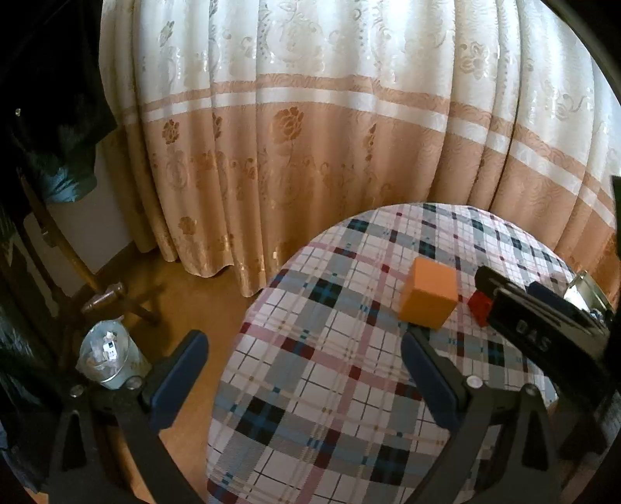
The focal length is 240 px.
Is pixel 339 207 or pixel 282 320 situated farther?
pixel 339 207

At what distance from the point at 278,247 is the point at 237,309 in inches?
14.23

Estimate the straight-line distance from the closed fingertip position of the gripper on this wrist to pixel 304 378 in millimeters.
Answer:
35

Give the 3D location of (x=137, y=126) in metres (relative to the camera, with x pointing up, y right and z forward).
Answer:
(0.473, -0.563, 0.555)

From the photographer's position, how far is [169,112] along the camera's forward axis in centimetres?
51.2

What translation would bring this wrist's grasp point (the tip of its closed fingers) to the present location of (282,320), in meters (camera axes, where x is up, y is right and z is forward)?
(-0.004, -0.015, 0.035)

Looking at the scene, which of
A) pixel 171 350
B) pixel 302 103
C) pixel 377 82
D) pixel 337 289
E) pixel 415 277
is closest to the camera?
pixel 415 277

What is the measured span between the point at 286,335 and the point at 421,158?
1.302 ft

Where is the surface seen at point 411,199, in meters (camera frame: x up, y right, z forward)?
(0.131, 0.214, 0.425)

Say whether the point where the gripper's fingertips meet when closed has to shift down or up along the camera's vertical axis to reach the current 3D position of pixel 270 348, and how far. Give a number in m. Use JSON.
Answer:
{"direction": "down", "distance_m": 0.020}

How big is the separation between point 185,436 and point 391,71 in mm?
1083

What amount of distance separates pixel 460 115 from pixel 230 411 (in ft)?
1.674

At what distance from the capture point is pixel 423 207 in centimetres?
30.7

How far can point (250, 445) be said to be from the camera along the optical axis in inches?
3.97

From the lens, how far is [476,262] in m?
0.233

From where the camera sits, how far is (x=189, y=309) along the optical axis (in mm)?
866

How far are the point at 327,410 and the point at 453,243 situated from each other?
245 millimetres

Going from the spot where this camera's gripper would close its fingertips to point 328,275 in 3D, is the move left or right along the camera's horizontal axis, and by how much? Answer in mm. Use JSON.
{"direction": "right", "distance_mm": 21}

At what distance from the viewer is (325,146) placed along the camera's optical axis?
50.3 cm

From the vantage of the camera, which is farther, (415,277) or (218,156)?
(218,156)

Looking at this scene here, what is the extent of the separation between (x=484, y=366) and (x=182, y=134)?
2.664 feet

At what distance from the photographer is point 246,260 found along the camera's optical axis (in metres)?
0.764

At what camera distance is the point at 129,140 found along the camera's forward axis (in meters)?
0.589

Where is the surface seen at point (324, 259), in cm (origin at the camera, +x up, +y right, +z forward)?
(0.5, 1.9, 21.6)

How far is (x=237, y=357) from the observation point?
14.3cm

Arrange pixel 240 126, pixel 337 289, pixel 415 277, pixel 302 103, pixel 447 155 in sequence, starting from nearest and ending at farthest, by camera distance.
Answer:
pixel 415 277 → pixel 337 289 → pixel 447 155 → pixel 302 103 → pixel 240 126

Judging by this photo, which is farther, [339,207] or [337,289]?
[339,207]
